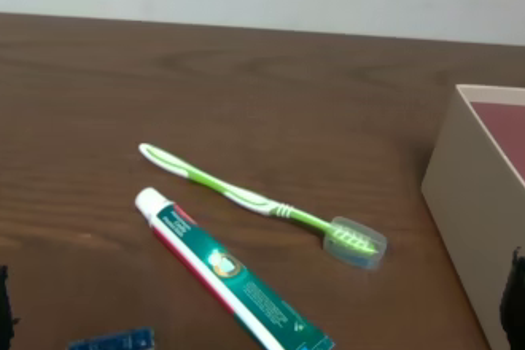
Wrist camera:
### Estimate the distance between the fingertips and the toothbrush. Use a full sentence.
Distance from the claw tips to the toothbrush is estimated at 237 mm.

### Does the end effector need a leftward or rightward shift to align with the tube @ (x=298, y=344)? Use a full sentence.
The side of the gripper that the tube is on is the right.

### Along the tool's pointing axis, how far past the tip is the tube? Use a full sentence.
The fingertips would come level with the tube after a forward move of 113 mm.

